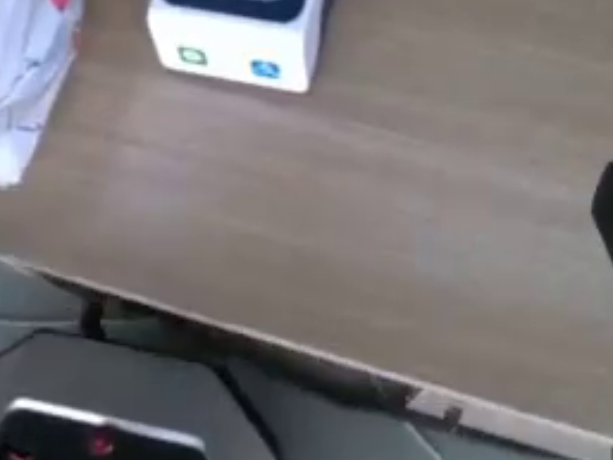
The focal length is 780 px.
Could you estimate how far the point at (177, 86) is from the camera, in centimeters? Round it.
About 47 centimeters from the camera.
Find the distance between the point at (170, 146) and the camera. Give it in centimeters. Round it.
Looks like 46 centimeters.
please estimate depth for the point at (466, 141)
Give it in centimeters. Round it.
45 centimeters from the camera.
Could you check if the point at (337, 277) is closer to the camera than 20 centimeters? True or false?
False.
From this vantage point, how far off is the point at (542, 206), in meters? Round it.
Somewhere near 0.44 meters.
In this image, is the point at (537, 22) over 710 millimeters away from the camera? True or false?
False.
